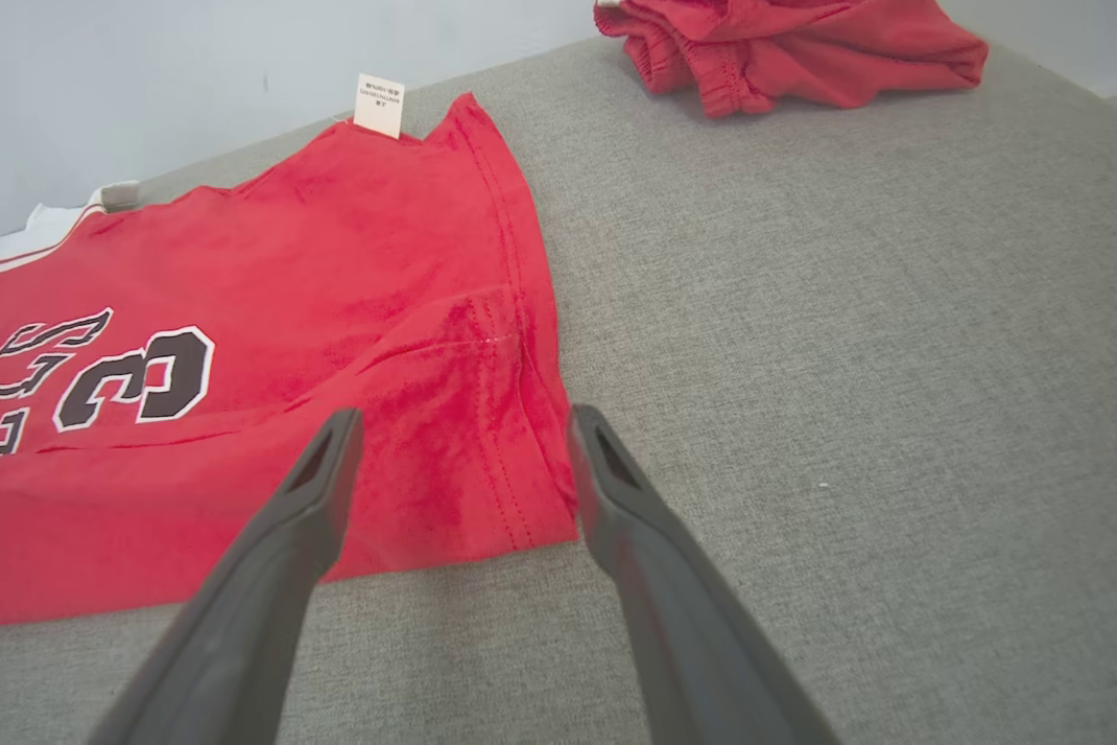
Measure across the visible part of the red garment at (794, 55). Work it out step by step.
Physical size ≈ 16.5 cm
Opposite edges: (630, 55), (985, 55)
Size in the image = 985 - 630 = 355 px
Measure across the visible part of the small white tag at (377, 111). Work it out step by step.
Physical size ≈ 2.7 cm
Opposite edges: (375, 131), (383, 79)
Size in the image = sqrt((383 - 375)^2 + (131 - 79)^2) = 53 px
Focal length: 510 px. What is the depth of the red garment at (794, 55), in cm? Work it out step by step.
Distance from the camera = focal length * physical size / size in the image = 510 * 16.5 / 355 = 23.7 cm
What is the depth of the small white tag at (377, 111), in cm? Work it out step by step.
Distance from the camera = focal length * physical size / size in the image = 510 * 2.7 / 53 = 26.0 cm
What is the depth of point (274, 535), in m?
0.077
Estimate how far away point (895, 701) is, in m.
0.120
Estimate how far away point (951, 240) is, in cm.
18.3
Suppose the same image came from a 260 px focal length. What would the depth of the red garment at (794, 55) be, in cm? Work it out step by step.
Distance from the camera = focal length * physical size / size in the image = 260 * 16.5 / 355 = 12.1 cm
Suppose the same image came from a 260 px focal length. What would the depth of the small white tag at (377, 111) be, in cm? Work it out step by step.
Distance from the camera = focal length * physical size / size in the image = 260 * 2.7 / 53 = 13.2 cm
